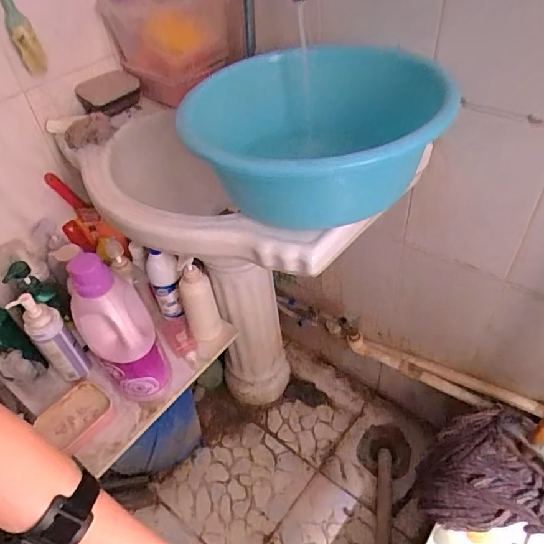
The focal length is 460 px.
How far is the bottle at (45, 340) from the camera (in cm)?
85.4
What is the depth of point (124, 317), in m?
0.748
